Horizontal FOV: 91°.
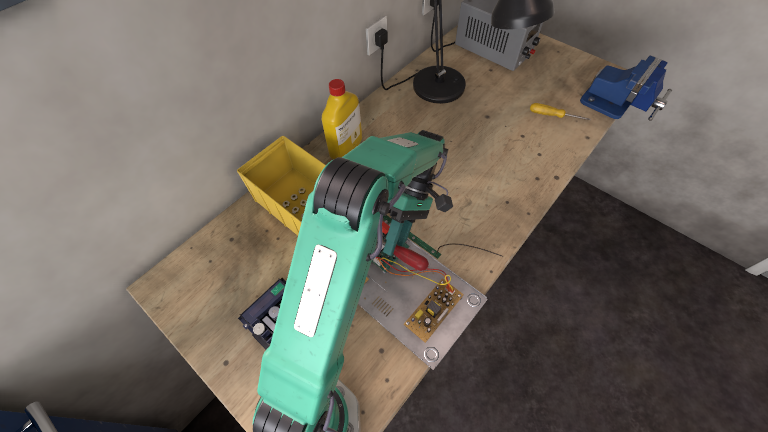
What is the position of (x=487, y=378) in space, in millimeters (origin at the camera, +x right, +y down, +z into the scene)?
(436, 685, 1609)

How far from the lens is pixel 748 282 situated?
5.929 ft

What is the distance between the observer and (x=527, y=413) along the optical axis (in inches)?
60.52

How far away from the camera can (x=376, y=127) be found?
115.3 cm

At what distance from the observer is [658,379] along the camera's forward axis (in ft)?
5.228

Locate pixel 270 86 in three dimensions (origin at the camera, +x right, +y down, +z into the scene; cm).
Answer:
(-26.9, -30.7, 90.3)

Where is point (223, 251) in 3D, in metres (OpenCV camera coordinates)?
(-0.396, 0.088, 0.942)

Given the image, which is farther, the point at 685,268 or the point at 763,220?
the point at 685,268

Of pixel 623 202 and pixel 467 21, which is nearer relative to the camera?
pixel 467 21

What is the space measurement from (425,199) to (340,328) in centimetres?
38.1

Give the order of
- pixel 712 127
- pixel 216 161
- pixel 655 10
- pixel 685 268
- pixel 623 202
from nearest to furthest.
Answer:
pixel 216 161
pixel 655 10
pixel 712 127
pixel 685 268
pixel 623 202

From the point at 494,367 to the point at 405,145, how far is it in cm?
139.1

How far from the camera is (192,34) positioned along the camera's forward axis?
2.282 feet

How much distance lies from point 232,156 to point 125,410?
34.75 inches

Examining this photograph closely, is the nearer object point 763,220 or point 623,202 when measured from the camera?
point 763,220

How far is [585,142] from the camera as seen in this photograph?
110.4cm

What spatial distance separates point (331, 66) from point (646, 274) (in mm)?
1762

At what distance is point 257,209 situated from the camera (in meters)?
1.005

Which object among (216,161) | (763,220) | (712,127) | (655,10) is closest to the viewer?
(216,161)

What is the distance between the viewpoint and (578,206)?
6.731 feet

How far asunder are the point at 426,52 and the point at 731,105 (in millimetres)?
1182

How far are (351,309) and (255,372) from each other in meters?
0.439

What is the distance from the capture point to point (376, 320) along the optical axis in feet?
2.742
